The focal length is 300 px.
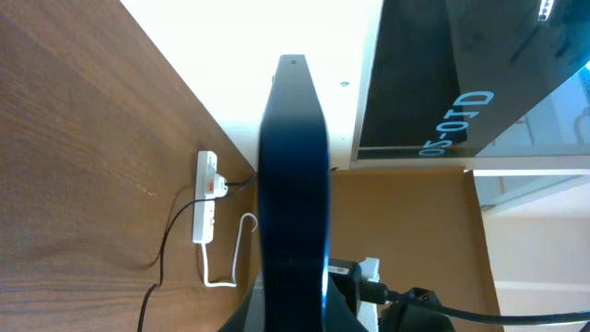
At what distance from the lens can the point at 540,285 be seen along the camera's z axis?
1.635m

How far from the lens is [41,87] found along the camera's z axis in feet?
1.029

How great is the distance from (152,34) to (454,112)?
28.13 inches

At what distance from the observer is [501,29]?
1.657 feet

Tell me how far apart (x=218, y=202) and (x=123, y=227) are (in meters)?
0.339

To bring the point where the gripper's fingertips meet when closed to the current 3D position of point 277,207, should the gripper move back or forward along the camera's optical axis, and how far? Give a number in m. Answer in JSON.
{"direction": "back", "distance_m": 0.042}

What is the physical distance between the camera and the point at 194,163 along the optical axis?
25.45 inches

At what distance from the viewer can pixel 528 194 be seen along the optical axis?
4.786 ft

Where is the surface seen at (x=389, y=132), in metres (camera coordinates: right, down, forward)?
(0.278, -0.102, 0.890)

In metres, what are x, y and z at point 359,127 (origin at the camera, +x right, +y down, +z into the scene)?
(0.182, -0.112, 0.861)

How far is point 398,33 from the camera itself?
0.521 m

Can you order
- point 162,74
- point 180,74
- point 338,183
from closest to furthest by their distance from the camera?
point 162,74, point 180,74, point 338,183

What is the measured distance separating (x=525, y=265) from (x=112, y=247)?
2048mm

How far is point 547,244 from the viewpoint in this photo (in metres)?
1.683

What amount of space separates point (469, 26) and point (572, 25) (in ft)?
0.546

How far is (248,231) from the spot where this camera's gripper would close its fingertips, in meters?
0.942

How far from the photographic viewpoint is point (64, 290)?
1.098 ft

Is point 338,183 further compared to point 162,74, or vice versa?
point 338,183

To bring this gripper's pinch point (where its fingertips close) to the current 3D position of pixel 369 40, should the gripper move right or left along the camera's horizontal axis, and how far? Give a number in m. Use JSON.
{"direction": "right", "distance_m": 0.131}

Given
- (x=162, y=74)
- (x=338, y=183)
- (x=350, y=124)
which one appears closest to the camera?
(x=162, y=74)

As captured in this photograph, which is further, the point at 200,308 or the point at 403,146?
the point at 403,146

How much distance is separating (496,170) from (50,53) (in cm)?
123.1

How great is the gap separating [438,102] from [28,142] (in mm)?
765

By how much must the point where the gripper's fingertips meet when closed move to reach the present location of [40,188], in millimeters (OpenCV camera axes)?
(-267, -11, 215)

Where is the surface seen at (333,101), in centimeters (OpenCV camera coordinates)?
(8.7, -15.0, 69.3)

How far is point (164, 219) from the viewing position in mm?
531
